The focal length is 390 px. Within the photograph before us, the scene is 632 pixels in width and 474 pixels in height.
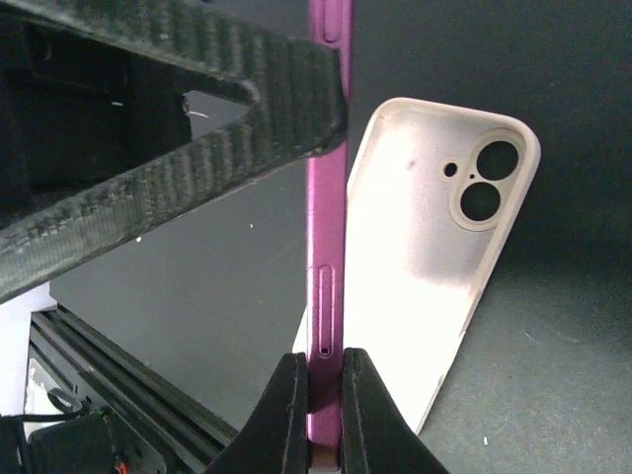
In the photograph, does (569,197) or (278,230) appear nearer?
(569,197)

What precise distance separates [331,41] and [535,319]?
129 millimetres

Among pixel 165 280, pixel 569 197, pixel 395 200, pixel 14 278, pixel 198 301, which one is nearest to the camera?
pixel 14 278

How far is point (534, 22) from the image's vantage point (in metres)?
0.15

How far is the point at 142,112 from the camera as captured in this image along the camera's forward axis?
5.25 inches

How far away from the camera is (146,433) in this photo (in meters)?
0.32

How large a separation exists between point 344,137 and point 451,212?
0.11 m

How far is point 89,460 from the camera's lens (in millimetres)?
321

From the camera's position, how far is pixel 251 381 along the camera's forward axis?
0.25 m

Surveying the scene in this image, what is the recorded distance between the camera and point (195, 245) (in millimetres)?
297

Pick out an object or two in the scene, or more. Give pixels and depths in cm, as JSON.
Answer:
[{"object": "open case", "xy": [425, 248], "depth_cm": 17.2}]

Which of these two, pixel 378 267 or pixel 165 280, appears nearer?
pixel 378 267

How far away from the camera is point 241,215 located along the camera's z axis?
0.860ft

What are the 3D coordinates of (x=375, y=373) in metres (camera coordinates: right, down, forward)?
(0.013, 0.028, 0.079)

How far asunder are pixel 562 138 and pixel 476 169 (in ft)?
0.10

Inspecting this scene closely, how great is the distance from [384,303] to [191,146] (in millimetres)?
139

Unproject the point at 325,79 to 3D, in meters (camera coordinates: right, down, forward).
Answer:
(0.002, -0.028, 0.067)

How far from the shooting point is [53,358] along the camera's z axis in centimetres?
48.7
